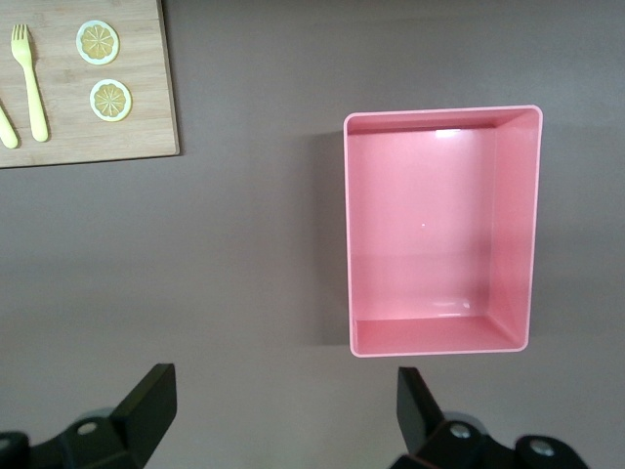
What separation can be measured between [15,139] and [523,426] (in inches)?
36.57

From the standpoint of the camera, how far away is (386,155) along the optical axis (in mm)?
564

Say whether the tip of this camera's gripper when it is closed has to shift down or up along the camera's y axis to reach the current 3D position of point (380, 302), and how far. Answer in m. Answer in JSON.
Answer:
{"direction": "down", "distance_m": 0.046}

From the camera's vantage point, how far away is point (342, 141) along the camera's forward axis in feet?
1.84

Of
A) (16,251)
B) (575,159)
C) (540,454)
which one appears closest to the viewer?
(540,454)

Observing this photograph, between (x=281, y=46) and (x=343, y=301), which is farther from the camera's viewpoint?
(x=343, y=301)

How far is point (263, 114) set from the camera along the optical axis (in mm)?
557

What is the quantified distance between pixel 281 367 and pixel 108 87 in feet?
1.66

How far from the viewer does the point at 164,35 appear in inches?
21.02

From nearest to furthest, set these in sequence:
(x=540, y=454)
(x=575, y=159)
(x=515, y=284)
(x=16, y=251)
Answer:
(x=540, y=454)
(x=515, y=284)
(x=575, y=159)
(x=16, y=251)

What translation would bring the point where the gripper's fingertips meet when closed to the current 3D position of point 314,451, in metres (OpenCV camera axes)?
(0.011, 0.318, 0.492)

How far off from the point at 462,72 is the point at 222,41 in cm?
34.8

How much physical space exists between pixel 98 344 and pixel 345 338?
16.20 inches

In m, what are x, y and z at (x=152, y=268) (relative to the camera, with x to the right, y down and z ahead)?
(-0.259, 0.051, 0.601)

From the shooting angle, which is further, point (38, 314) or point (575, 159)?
point (38, 314)

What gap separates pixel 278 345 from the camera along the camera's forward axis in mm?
622

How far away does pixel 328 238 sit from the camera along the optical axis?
0.59 metres

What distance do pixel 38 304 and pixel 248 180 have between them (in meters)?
0.41

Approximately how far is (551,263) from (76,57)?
774mm

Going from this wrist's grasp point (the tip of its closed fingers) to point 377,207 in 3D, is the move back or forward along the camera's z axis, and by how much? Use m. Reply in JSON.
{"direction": "forward", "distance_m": 0.415}

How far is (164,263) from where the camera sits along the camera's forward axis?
60.0 centimetres

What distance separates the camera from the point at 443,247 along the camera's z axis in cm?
58.8

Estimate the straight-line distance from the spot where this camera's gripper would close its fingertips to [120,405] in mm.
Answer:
69

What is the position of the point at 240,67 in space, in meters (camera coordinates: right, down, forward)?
(-0.108, -0.244, 0.545)

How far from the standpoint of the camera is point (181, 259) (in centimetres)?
59.8

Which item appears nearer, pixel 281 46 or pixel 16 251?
pixel 281 46

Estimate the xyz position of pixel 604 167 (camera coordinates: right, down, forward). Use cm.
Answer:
(43.3, -10.3, 56.0)
